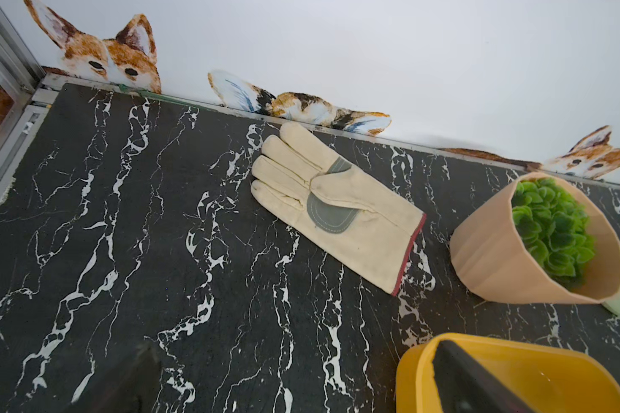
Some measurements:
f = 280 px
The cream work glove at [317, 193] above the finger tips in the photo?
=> Yes.
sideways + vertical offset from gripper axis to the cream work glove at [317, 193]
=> Shift 2.5 cm to the right and 8.0 cm down.
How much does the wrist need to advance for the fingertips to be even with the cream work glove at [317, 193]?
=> 28.1 cm ahead.
